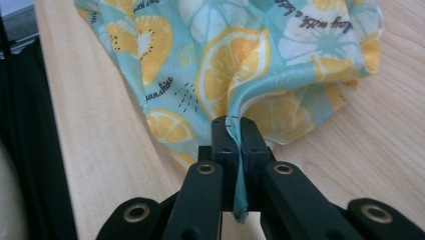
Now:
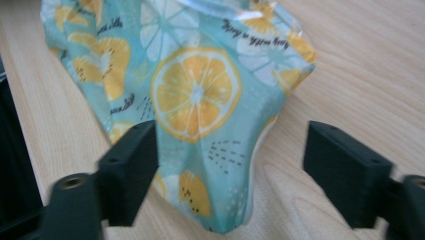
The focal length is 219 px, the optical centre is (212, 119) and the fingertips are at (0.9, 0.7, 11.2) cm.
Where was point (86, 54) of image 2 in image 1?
[121, 19]
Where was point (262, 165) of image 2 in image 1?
[303, 164]
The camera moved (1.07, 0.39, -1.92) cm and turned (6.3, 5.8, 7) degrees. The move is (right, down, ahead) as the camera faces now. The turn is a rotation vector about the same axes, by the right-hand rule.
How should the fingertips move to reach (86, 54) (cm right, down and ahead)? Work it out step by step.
In image 1: (121, 19)
Lens distortion: small
With the camera's turn undone = (121, 19) rotated by (-6.3, -5.8, -7) degrees = (88, 56)
Disparity in x = 88 - 86 = 2 px, too small to triangulate
Depth by eye ≈ 18.0 cm
Right of the camera = (x - centre x) · depth / focal length = (86 - 212) · 18.0 / 219 = -10.4 cm
Down from the camera = (y - centre y) · depth / focal length = (54 - 119) · 18.0 / 219 = -5.3 cm
Offset = (right, down, depth) - fingertips = (-10.4, -5.3, 18.0) - (0.9, 0.7, 11.2) = (-11.3, -6.0, 6.8) cm
Is that point where the fingertips would close? no
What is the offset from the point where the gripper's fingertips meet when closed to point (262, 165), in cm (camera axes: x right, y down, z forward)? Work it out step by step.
In image 1: (303, 164)
Lens distortion: small
With the camera's turn undone = (303, 164) rotated by (-6.3, -5.8, -7) degrees = (286, 177)
Disparity in x = 286 - 262 = 24 px
Pixels from centre = 286 - 212 = 74 px
Depth = (focal length · move right - pixels from centre · move ahead) / disparity = (219 · 1.07 - 74 · (-1.92)) / 24 = (234.33 - (-142.08)) / 24 = 376.41 / 24 = 15.7 cm
Right of the camera = (x - centre x) · depth / focal length = (262 - 212) · 15.7 / 219 = 3.6 cm
Down from the camera = (y - centre y) · depth / focal length = (165 - 119) · 15.7 / 219 = 3.3 cm
Offset = (right, down, depth) - fingertips = (3.6, 3.3, 15.7) - (0.9, 0.7, 11.2) = (2.7, 2.6, 4.5) cm
Is that point where the fingertips would close? no
